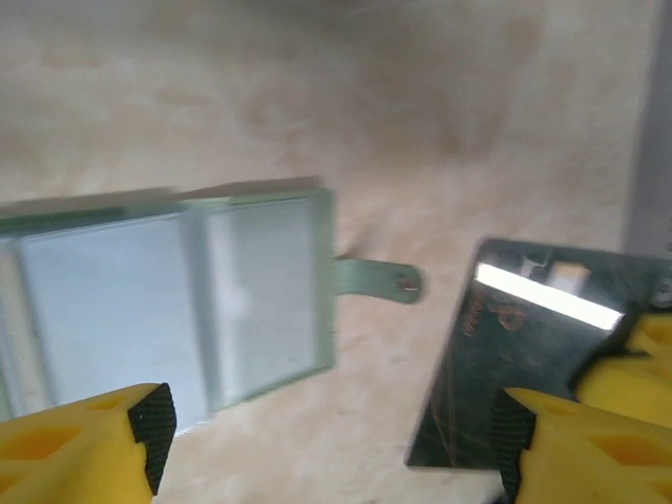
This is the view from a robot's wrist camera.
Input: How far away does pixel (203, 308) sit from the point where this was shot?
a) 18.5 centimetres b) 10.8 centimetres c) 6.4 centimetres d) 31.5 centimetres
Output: a) 18.5 centimetres
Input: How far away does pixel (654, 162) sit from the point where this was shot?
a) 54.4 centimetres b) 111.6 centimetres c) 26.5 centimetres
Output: a) 54.4 centimetres
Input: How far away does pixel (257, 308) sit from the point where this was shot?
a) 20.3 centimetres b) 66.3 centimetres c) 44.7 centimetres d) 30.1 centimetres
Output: a) 20.3 centimetres
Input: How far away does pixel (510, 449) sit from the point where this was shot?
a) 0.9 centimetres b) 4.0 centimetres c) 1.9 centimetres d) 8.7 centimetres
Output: d) 8.7 centimetres
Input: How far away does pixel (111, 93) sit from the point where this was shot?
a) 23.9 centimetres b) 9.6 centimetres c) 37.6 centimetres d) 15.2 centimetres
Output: d) 15.2 centimetres
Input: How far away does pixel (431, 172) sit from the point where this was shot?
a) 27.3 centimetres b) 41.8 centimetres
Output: a) 27.3 centimetres
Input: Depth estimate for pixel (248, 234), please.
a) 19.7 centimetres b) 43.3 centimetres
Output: a) 19.7 centimetres
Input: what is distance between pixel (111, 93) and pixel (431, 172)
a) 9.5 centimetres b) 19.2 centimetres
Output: b) 19.2 centimetres
